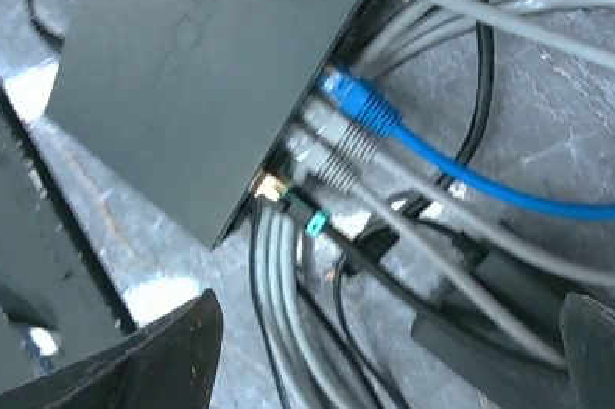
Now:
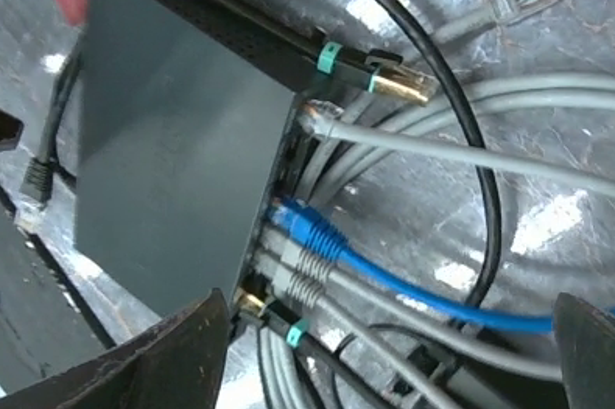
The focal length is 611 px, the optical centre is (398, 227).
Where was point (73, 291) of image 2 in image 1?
[43, 170]
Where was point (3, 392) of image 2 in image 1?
out of view
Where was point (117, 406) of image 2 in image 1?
on the gripper
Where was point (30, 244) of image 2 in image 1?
out of view
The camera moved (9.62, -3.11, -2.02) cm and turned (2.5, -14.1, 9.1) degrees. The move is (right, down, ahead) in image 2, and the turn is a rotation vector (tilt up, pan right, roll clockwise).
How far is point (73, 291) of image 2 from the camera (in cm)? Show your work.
Same point in image 1: (43, 170)
Lens distortion: small
With the camera's turn undone = (43, 170) rotated by (-2.5, 14.1, -9.1) degrees = (220, 241)
Parallax in x = 220 - 73 = 147 px
Pixels from centre = 220 - 398 = -178 px
Depth = (focal length × move right - pixels from centre × move ahead) / parallax = (611 × 9.62 - (-178) × (-2.02)) / 147 = (5877.82 - 359.56) / 147 = 5518.26 / 147 = 37.5 cm
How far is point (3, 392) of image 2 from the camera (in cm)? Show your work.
Same point in image 1: out of view, so can't triangulate
Estimated depth ≈ 42.5 cm
